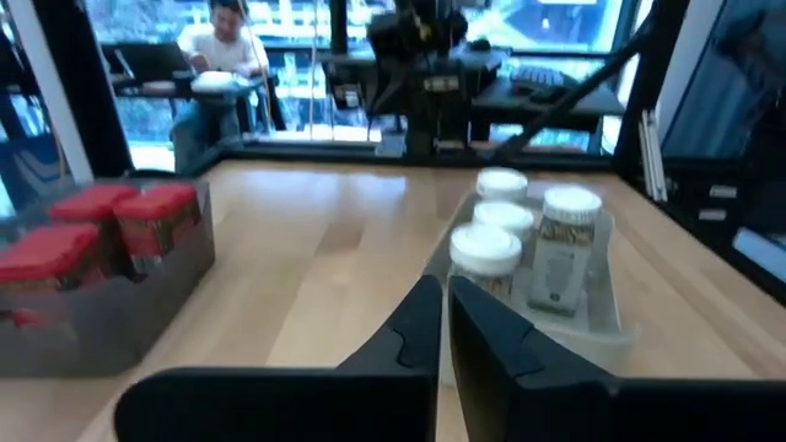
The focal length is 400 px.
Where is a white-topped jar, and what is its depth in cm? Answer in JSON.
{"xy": [571, 203], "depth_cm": 31.3}
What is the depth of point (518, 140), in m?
0.696
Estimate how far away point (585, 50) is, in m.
3.061
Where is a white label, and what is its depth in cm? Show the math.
Pixel: (560, 258)
Edges: (533, 271), (582, 280)
Span in pixels = √((582 − 533)² + (280 − 271)²) = 50 px
True span ≈ 4.0 cm
Distance = focal length × true span ÷ span in pixels = 400 × 4.0 ÷ 50 = 32.0 cm
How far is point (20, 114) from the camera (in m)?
2.295
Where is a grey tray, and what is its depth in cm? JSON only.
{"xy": [113, 314], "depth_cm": 27.1}
